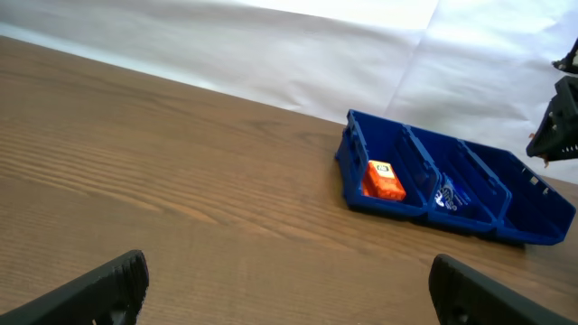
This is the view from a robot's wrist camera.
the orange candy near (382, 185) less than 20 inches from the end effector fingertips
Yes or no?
yes

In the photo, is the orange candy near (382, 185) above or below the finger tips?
above

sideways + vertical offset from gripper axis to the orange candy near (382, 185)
4.5 inches right; 4.9 inches down

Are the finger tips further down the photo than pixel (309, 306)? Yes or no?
no

